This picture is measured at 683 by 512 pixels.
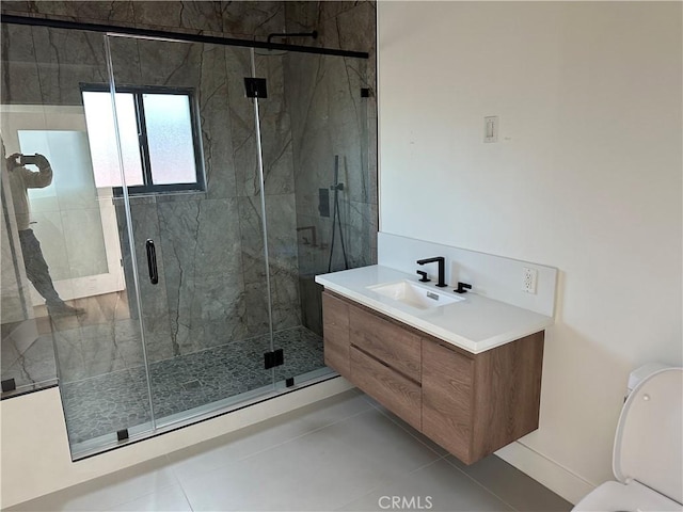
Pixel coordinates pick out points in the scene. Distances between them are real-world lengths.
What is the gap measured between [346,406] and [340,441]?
1.14 ft

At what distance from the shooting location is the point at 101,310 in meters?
3.07

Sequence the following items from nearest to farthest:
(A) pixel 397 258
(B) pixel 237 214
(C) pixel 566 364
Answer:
(C) pixel 566 364 → (A) pixel 397 258 → (B) pixel 237 214

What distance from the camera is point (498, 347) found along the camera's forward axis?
5.91 feet

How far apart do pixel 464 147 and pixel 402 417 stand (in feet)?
4.35

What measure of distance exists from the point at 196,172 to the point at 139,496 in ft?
6.92

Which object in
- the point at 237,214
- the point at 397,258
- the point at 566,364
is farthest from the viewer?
the point at 237,214

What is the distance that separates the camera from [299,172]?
350 centimetres

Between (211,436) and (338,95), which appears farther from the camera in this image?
(338,95)

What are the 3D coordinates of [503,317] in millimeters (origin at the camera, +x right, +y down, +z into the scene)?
(691, 262, 1923)

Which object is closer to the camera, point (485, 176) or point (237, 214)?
point (485, 176)

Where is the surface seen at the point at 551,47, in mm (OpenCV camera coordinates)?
(816, -812, 1751)

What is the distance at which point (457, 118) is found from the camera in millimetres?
2191

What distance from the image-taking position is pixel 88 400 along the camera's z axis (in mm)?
2711

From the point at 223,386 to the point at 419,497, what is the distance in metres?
1.43

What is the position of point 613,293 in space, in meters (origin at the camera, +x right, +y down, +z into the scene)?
(1.02, 0.14, 1.69)

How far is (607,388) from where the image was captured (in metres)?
1.75

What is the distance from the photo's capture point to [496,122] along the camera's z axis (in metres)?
2.01

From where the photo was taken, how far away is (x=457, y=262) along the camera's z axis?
7.54 ft

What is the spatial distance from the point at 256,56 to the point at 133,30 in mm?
870

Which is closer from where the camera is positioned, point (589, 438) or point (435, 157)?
point (589, 438)

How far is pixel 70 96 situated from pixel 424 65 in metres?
2.14

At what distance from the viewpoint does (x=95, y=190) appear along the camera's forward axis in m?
2.88
